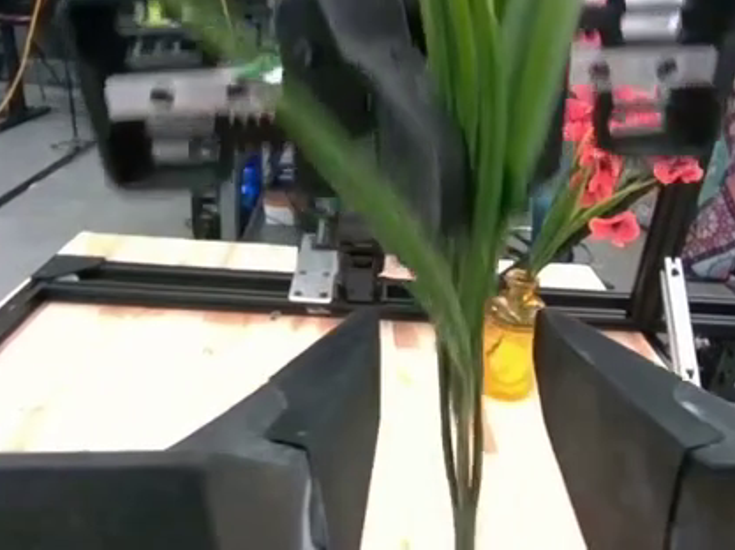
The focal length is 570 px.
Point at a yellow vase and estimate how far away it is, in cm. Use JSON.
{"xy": [515, 305], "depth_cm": 55.8}
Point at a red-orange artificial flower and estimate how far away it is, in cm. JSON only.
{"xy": [614, 230], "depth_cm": 45.3}
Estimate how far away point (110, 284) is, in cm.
67.1
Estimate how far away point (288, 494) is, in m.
0.052
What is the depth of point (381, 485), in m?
0.461
